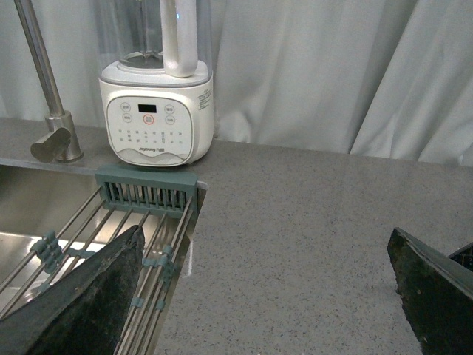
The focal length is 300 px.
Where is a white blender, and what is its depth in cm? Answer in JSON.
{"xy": [160, 112], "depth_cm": 48.6}
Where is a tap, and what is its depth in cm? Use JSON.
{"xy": [52, 132], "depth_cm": 51.8}
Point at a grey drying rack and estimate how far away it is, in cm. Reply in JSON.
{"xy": [148, 191], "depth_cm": 56.7}
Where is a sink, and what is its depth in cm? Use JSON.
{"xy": [44, 214], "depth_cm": 62.5}
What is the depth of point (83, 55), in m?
0.62
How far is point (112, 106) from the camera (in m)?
0.48
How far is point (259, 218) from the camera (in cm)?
47.4
